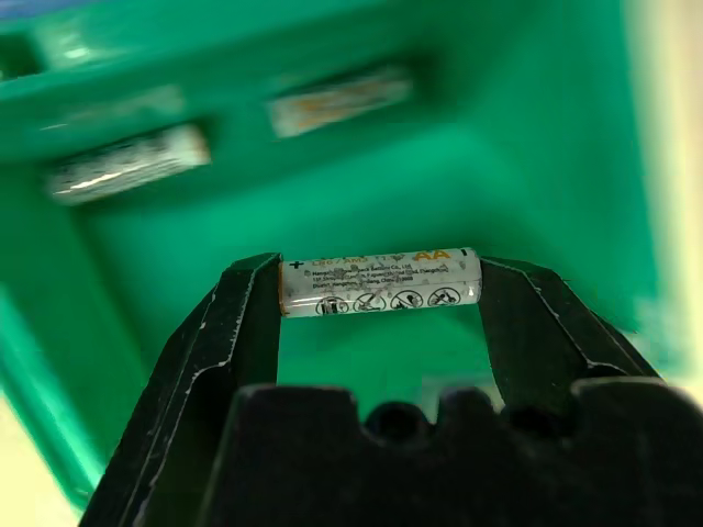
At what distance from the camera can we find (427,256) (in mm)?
109

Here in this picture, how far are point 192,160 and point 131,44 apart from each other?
5.6 centimetres

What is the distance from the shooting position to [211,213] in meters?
0.146

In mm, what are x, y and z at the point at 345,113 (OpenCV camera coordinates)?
(0, -51, 148)

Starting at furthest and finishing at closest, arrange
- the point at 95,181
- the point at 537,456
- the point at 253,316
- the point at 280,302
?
the point at 95,181
the point at 280,302
the point at 253,316
the point at 537,456

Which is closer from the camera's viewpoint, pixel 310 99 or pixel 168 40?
pixel 168 40

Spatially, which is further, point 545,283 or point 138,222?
point 138,222

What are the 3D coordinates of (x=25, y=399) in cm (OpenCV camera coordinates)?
(-7.9, 3.3, 10.5)

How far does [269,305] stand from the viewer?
0.096 meters

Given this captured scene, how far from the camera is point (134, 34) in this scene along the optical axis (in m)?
0.082

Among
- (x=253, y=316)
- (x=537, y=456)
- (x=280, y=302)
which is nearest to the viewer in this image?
(x=537, y=456)

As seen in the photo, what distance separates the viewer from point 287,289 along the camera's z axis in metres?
0.108

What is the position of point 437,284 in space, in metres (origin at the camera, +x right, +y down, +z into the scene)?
(0.022, 0.005, 0.103)

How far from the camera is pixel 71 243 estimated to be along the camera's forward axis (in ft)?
0.443

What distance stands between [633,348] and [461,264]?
0.045m

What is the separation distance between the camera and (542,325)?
0.074 meters

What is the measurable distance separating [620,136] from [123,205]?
5.67 inches

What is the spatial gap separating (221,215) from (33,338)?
0.210 ft

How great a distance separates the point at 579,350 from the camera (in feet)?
0.212

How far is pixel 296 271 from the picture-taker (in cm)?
11.1

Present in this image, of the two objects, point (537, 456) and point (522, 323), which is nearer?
point (537, 456)
